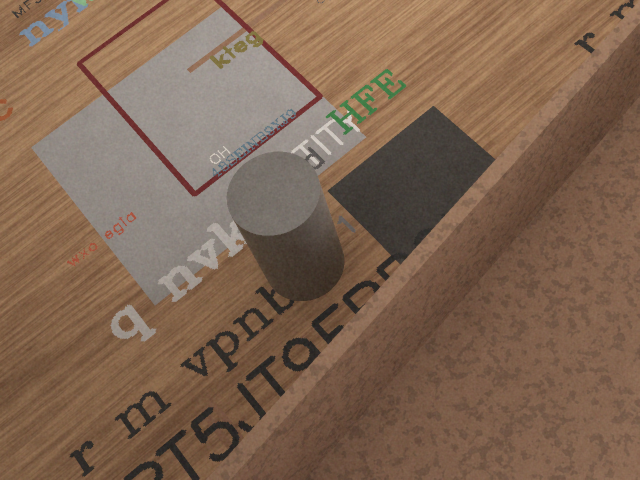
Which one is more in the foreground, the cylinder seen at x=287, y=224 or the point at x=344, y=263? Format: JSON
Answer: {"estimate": "cylinder seen at x=287, y=224"}
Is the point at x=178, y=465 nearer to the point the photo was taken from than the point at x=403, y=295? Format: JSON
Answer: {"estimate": false}
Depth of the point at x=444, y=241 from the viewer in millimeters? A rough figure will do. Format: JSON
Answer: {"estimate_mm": 297}
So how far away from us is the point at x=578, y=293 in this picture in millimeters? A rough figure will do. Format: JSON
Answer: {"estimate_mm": 355}
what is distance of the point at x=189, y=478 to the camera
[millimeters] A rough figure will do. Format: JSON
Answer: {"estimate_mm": 353}
